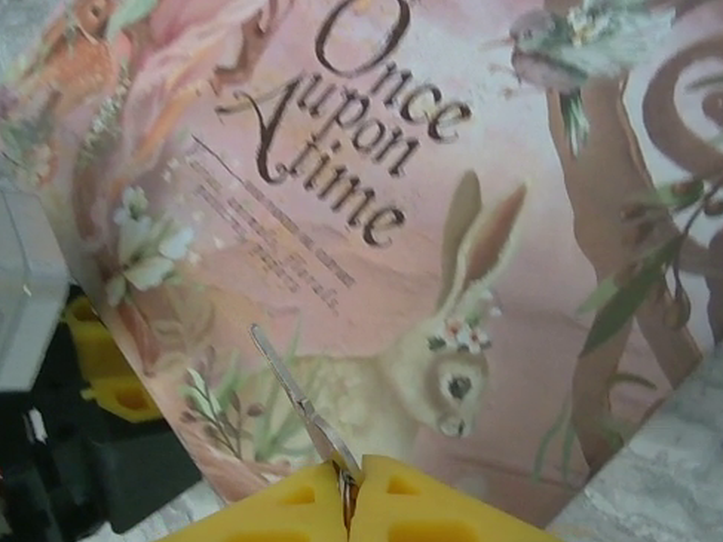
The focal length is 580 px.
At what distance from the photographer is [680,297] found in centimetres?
10.9

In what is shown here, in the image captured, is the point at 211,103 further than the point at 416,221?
Yes

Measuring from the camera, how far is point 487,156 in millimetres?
129

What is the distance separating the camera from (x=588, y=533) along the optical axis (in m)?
0.176

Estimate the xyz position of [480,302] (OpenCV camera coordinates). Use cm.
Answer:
(2.5, 0.7, 12.3)

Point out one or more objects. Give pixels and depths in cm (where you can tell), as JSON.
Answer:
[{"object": "key", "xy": [294, 389]}, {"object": "box lid", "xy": [459, 141], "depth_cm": 13.3}]

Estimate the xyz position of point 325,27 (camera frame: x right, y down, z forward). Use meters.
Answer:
(-0.010, -0.066, 0.158)

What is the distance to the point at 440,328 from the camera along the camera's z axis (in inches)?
4.95

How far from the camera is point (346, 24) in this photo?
0.508ft

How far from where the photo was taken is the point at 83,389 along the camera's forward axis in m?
0.177

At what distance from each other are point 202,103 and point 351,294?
3.16 inches

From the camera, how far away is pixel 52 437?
16.4 cm

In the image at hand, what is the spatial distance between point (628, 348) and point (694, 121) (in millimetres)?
46

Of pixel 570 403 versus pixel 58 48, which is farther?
pixel 58 48

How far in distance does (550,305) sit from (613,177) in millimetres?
29

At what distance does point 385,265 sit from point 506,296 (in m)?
0.028

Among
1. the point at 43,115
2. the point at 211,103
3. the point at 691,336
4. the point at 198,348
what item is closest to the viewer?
the point at 691,336

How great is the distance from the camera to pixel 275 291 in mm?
145
